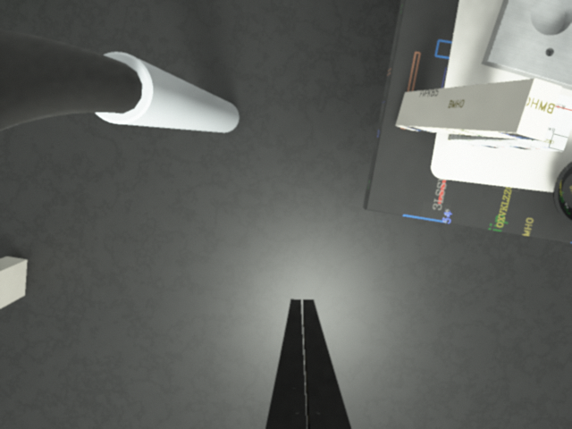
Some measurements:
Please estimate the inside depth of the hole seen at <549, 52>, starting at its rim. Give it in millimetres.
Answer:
12
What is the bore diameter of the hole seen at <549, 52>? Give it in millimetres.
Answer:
10
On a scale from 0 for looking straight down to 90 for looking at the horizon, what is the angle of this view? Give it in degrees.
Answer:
9
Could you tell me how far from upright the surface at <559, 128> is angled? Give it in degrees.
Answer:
90
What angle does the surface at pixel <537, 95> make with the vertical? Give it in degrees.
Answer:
78
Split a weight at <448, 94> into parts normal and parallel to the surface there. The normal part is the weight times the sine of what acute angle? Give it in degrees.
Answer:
12
